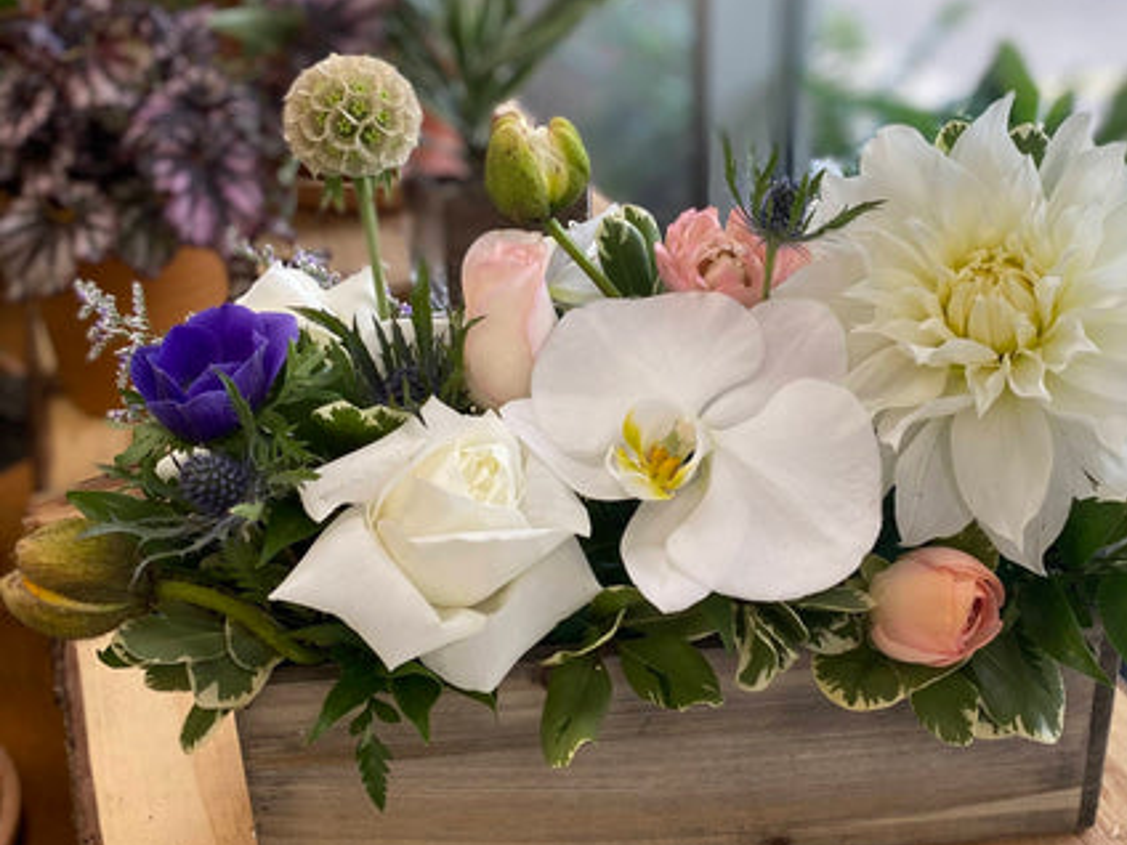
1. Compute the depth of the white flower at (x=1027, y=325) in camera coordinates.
About 65.2 cm from the camera.
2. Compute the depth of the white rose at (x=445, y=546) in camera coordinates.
About 63.7 cm from the camera.
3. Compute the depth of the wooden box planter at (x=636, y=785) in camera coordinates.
About 72.3 cm from the camera.
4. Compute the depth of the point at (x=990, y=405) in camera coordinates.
About 65.7 cm from the camera.
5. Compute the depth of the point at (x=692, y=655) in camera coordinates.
About 68.1 cm from the camera.
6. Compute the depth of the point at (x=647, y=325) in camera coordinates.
About 67.9 cm from the camera.
